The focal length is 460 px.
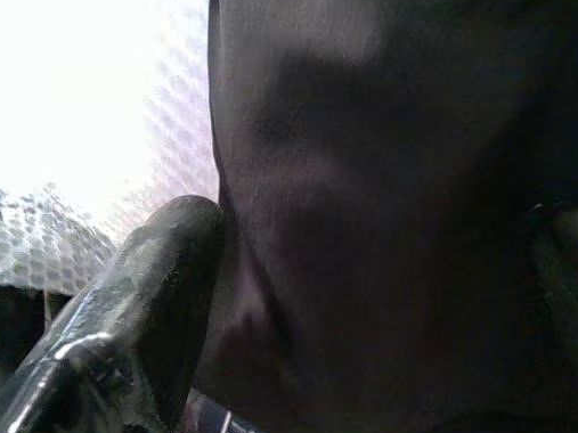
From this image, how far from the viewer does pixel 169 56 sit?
158mm

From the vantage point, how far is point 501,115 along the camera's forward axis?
0.10 meters

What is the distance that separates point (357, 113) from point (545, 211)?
0.04 metres

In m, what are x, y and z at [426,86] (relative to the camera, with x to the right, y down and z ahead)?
(0.029, -0.027, 0.095)

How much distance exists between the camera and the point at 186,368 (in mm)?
71

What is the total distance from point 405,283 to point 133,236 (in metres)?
0.06

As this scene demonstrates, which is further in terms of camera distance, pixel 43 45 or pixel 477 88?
pixel 43 45

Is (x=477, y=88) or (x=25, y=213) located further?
(x=25, y=213)

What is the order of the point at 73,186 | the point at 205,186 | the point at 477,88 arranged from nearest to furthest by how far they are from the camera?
the point at 477,88
the point at 205,186
the point at 73,186

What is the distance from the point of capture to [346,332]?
119 millimetres

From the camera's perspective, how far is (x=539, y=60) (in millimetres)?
93

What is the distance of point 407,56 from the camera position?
0.306ft

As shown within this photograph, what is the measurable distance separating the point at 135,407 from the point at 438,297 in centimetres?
7.2

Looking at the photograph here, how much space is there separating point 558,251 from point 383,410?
75 millimetres

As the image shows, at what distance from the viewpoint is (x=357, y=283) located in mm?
109

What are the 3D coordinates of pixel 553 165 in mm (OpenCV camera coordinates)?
(55, -11, 94)

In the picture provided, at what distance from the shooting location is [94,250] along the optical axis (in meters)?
0.22

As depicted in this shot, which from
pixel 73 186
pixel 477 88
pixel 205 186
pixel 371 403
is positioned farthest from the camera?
pixel 73 186

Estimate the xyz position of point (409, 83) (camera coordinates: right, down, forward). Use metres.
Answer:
(0.025, -0.028, 0.095)

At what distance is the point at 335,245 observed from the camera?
0.345ft

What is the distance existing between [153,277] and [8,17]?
17.4cm

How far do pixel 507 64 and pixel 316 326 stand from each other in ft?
0.25

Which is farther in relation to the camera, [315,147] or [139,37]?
[139,37]
